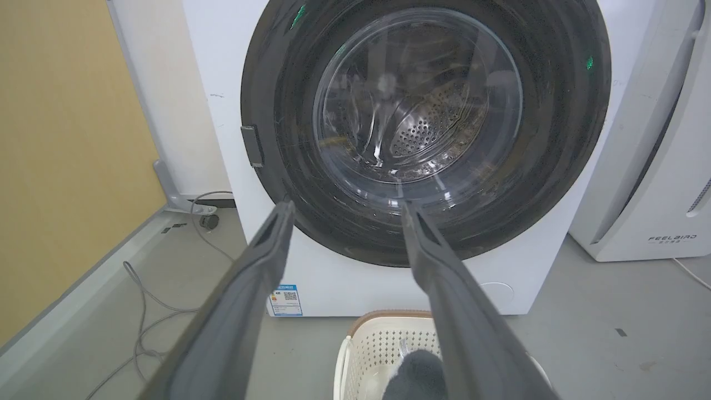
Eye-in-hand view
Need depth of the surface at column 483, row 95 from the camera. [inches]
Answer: 15.8 in
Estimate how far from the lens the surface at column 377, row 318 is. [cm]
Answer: 49.7 cm
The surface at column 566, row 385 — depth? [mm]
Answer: 504 mm
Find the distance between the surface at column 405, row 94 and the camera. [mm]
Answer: 416 mm
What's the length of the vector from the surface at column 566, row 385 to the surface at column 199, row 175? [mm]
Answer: 1243 mm
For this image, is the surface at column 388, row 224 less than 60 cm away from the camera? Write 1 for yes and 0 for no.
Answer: 1
